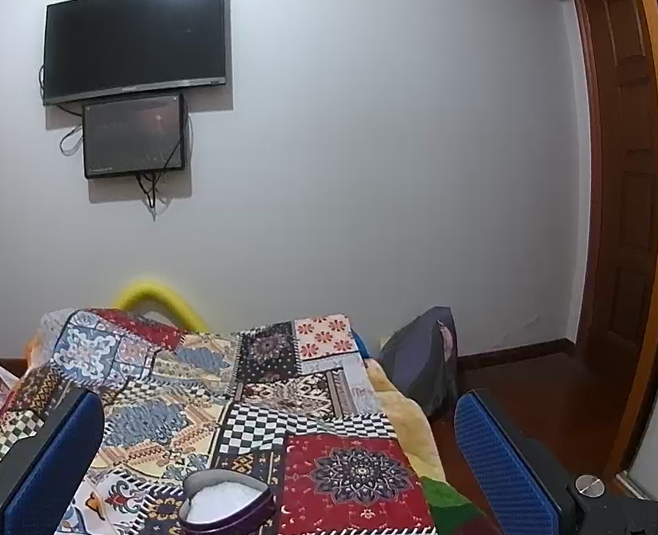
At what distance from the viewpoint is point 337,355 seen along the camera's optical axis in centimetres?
93.2

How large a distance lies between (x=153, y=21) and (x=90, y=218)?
31.90 inches

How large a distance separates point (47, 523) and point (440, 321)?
1.656 m

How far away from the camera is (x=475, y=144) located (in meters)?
1.764

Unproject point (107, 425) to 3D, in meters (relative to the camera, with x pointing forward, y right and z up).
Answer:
(0.552, -0.325, -0.238)

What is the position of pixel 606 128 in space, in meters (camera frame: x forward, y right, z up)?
(1.689, 1.354, 0.657)

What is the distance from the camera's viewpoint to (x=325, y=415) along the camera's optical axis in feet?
2.269

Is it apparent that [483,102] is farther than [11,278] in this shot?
Yes

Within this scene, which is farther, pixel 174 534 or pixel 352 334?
pixel 352 334

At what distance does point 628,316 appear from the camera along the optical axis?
163.5 centimetres

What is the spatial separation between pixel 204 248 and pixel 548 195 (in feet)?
5.300

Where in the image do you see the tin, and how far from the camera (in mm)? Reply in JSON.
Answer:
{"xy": [227, 505], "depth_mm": 391}

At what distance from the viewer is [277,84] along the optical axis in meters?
1.544

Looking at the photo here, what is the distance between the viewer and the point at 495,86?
1732 millimetres

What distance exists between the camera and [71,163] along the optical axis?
1430mm

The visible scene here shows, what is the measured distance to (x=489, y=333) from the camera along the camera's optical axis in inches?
78.28

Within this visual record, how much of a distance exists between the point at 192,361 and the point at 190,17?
4.092ft

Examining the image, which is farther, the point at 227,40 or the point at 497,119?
the point at 497,119
